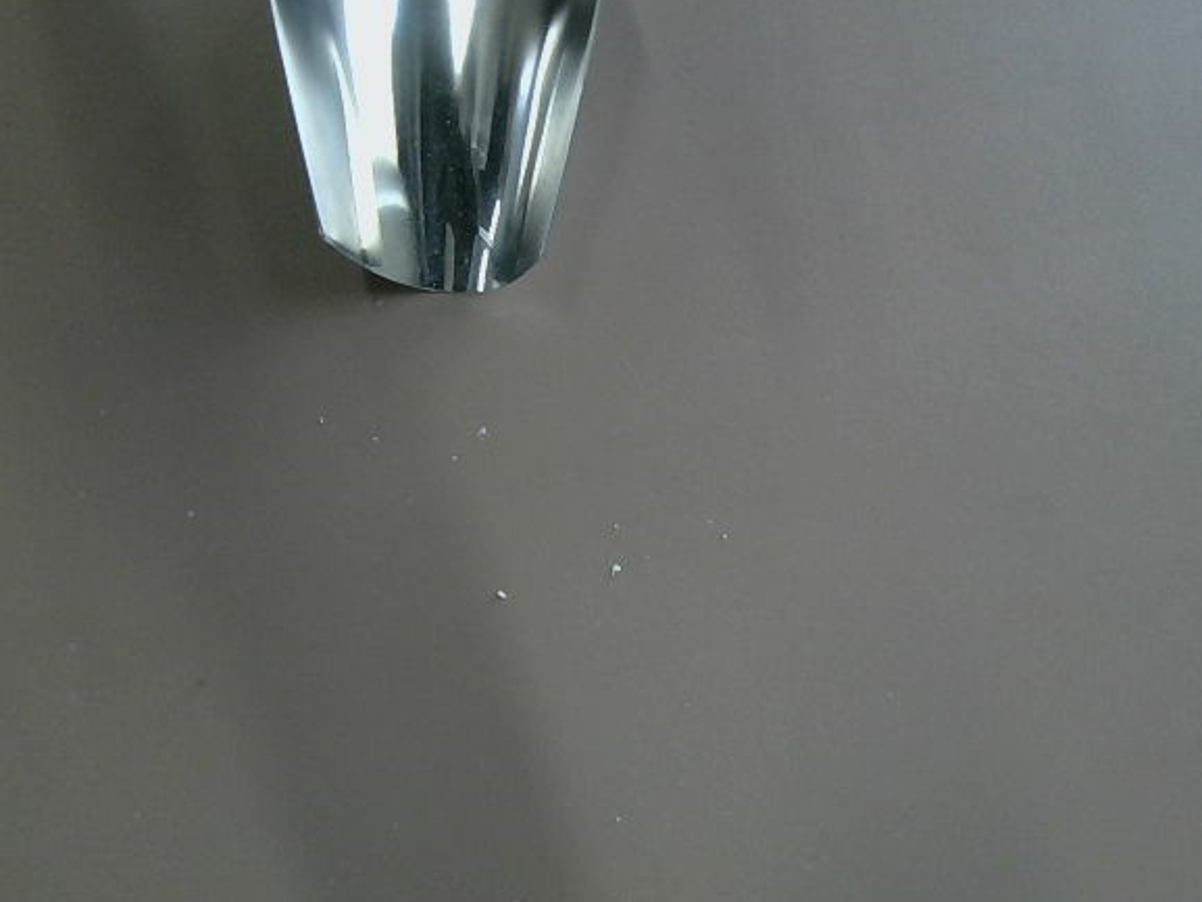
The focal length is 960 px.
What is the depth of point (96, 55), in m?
0.314
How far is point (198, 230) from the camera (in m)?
0.318
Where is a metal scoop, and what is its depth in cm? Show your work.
Location: (432, 38)
Edge pixels: (294, 107), (576, 107)
Size in the image = 576 - 294 = 282 px
Real size ≈ 8.3 cm
Distance = focal length × real size / size in the image = 960 × 8.3 / 282 = 28.3 cm
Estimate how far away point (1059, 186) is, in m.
0.320
